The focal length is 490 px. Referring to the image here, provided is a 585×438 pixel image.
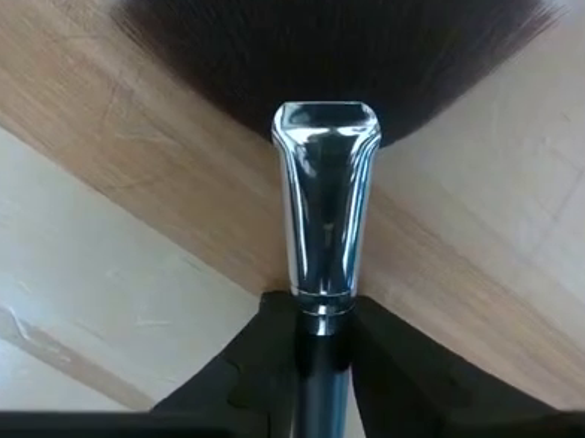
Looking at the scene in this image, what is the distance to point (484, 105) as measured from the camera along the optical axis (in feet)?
0.282

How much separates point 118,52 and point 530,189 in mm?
76

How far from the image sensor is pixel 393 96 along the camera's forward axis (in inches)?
3.36

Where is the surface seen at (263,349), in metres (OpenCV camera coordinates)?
(-0.005, 0.021, 0.076)

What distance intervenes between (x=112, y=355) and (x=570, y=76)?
99mm

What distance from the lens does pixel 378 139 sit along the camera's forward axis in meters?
0.085

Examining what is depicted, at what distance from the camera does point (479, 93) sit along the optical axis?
0.280ft

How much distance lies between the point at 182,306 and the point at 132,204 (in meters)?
0.022

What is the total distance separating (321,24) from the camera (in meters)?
0.081

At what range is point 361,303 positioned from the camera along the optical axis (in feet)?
0.319

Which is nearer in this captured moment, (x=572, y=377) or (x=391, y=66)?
(x=391, y=66)

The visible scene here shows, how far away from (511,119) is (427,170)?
1.7 cm

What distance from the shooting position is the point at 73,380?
0.096 metres

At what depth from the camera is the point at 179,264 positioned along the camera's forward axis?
90mm

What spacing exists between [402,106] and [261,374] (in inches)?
2.02

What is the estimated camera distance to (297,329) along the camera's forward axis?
9.3 centimetres

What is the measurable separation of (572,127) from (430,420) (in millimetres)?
59

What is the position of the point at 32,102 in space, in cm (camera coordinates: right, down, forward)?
(-4.3, -1.9, 7.8)

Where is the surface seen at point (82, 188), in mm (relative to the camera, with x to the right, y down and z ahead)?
(-37, -5, 84)

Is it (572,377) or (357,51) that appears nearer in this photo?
(357,51)
